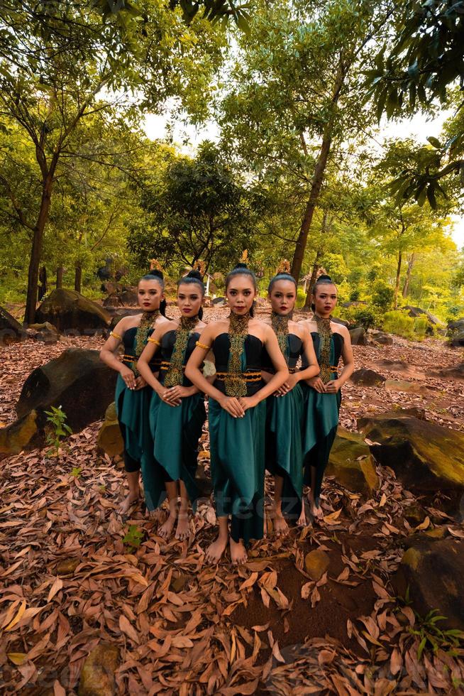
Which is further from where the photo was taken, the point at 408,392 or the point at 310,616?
the point at 408,392

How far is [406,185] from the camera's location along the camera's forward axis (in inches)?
134

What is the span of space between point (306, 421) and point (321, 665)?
167cm

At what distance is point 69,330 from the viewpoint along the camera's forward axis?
34.9ft

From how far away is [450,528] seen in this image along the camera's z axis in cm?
298

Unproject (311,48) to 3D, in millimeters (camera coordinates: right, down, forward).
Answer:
(1545, -5789, 6246)

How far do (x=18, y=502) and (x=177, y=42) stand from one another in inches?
355

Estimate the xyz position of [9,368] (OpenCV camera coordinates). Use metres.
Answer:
(-4.93, 0.45, 7.14)

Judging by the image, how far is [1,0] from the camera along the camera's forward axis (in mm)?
4129

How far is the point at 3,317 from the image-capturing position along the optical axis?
8.96m

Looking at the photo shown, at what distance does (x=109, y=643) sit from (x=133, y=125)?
12.0m

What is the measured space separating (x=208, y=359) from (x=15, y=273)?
13505 mm

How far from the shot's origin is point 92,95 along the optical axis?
9.10m

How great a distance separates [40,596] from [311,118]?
25.9ft

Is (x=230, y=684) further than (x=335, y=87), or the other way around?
(x=335, y=87)

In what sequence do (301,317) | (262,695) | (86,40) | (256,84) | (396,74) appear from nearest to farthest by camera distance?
(262,695)
(396,74)
(86,40)
(256,84)
(301,317)

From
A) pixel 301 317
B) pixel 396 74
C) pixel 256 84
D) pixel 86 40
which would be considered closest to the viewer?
pixel 396 74

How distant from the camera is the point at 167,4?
6.25m

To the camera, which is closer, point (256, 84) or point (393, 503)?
point (393, 503)

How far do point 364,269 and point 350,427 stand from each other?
2555 centimetres

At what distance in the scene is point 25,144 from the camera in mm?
11055

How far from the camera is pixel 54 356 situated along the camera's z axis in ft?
26.5

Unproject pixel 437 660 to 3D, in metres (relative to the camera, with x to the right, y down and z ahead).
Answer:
(1.29, 1.96, 2.03)
